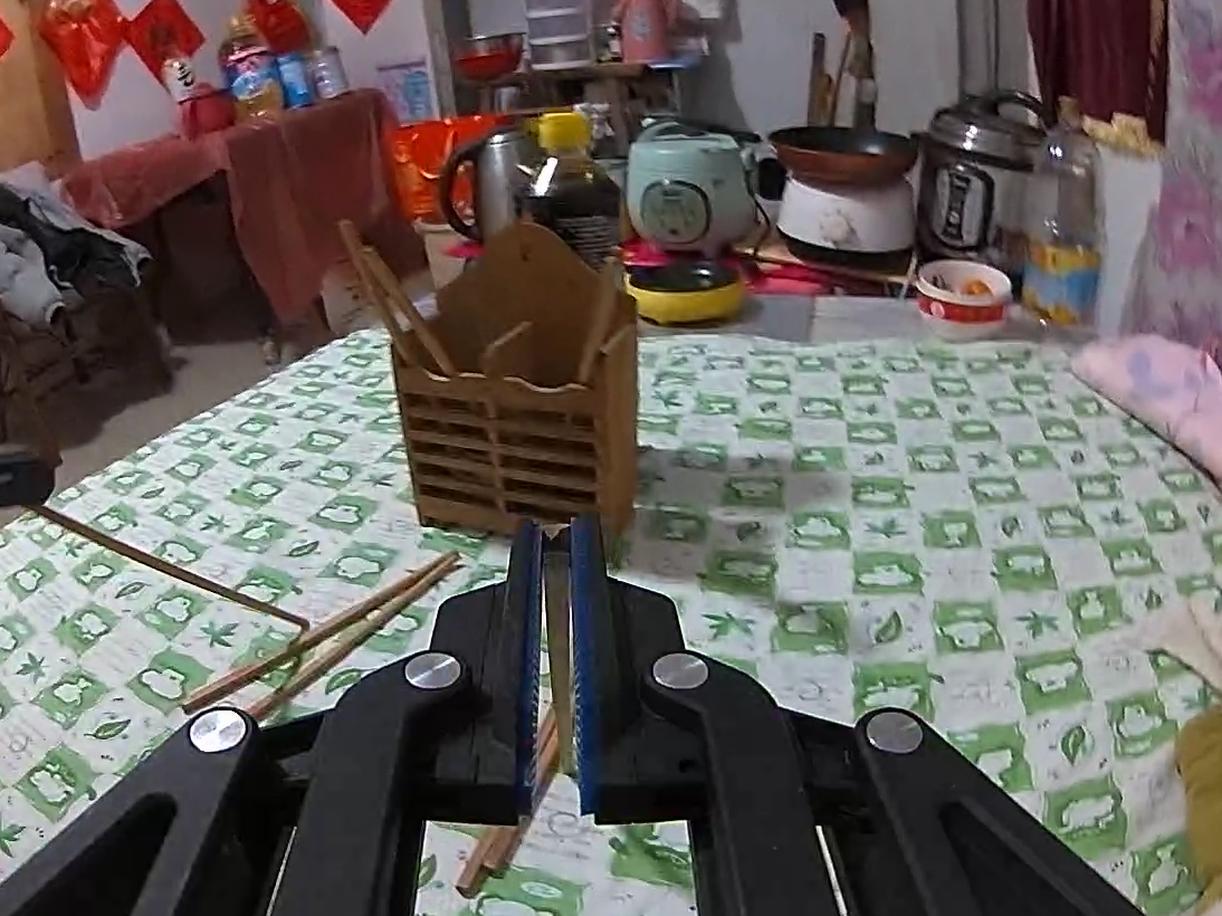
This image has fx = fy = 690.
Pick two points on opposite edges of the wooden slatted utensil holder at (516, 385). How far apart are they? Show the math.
Actual span ≈ 19.1 cm
Edges: (489, 244), (492, 531)
Span in pixels = √((492 − 489)² + (531 − 244)²) = 287 px
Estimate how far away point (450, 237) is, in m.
2.250
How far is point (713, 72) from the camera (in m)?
2.409
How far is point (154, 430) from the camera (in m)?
1.770
